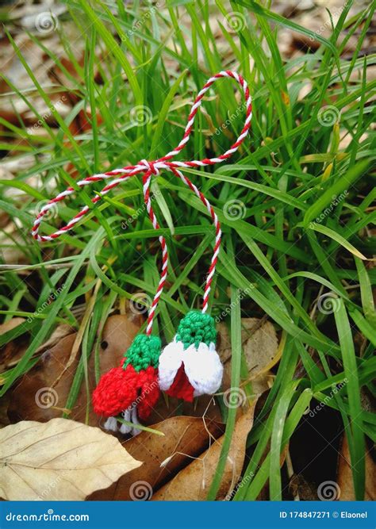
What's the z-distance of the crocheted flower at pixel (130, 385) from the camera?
~0.204 metres

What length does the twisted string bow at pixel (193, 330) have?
~0.103 metres

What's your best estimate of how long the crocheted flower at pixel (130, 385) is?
~0.029 metres

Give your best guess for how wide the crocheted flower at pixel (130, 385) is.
~0.017 metres

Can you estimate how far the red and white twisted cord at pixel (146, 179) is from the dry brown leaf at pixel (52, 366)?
~0.065 metres

